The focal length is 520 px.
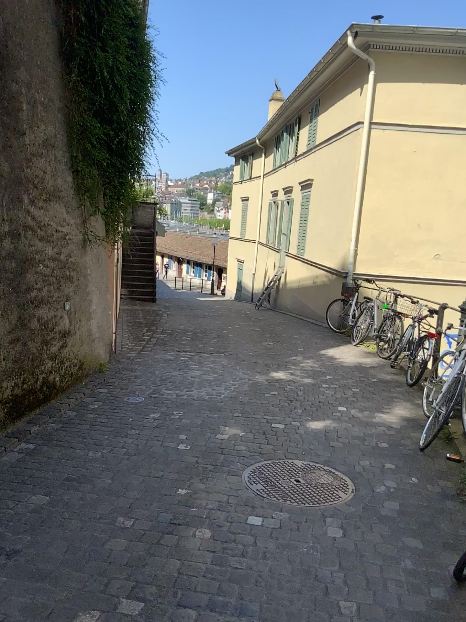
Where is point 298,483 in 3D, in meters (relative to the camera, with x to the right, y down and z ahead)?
(0.41, 1.10, 3.27)

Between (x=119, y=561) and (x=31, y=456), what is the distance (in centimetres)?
141

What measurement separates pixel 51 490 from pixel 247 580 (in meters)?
1.35

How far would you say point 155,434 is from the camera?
3.99m

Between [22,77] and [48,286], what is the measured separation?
175cm

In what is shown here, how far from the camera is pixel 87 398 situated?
4.84 m

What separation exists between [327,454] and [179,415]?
4.50ft

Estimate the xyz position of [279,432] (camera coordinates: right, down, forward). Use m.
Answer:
(0.37, 1.01, 4.23)

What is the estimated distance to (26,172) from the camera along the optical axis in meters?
4.25

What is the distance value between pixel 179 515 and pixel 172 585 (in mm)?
606

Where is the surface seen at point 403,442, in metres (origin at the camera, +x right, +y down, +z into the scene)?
(1.34, 1.05, 4.09)

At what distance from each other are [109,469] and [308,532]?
136 centimetres

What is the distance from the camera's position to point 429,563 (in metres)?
2.44

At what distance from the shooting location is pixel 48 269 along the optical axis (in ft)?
15.4

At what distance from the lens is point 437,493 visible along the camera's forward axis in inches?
126

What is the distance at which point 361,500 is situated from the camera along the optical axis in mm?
3078

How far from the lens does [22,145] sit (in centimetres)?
412

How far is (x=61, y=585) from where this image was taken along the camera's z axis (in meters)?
2.16
